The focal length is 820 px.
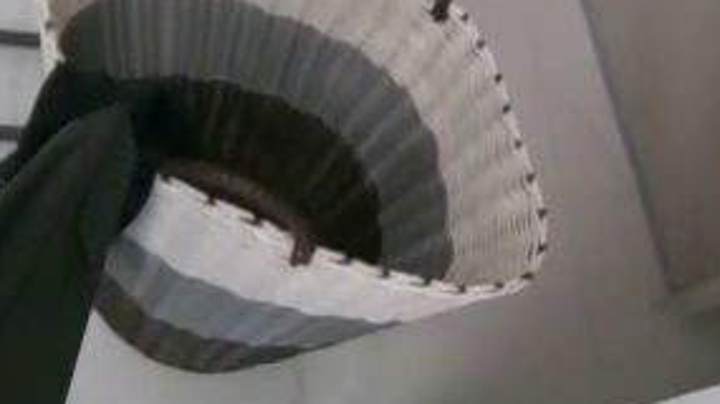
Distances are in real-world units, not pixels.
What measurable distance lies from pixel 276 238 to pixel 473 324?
2.003 feet

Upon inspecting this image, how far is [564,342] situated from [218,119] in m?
0.59

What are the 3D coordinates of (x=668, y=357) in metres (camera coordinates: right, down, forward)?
(0.468, 0.236, 1.257)

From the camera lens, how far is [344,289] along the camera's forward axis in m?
0.69

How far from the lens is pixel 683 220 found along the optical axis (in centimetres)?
127.5

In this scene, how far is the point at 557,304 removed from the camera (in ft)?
4.03

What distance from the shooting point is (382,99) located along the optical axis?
0.93 meters

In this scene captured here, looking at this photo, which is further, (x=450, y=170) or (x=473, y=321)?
(x=473, y=321)

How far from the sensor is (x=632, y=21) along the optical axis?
4.526 feet

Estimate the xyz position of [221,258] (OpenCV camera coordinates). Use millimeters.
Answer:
(-116, 46, 684)

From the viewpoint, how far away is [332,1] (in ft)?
2.75

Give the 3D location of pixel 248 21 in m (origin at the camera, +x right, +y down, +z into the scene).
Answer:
(-0.124, -0.200, 0.897)

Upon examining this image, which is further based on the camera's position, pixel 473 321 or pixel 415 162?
pixel 473 321

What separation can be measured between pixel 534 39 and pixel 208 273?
2.891ft

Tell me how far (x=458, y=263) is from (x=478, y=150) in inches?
4.66

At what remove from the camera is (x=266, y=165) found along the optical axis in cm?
108.0

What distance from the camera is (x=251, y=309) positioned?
30.72 inches

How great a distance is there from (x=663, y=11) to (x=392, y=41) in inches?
26.65

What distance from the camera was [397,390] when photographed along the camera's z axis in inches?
43.47

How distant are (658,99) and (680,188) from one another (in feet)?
0.50
